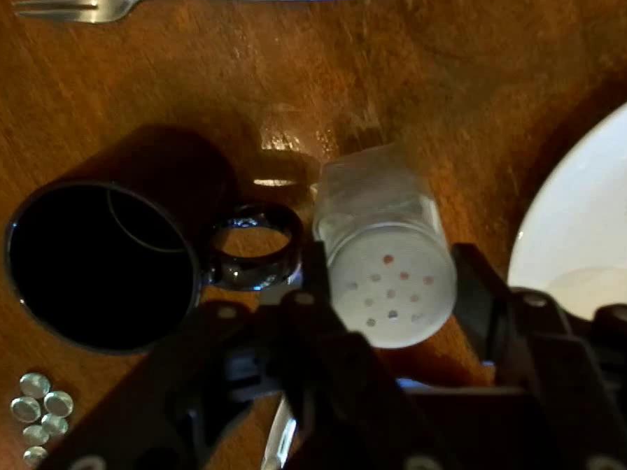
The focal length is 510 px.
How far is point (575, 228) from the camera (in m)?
0.272
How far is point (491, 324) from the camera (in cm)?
13.4
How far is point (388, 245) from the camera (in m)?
0.152
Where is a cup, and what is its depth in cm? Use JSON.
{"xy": [115, 257], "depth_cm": 28.0}
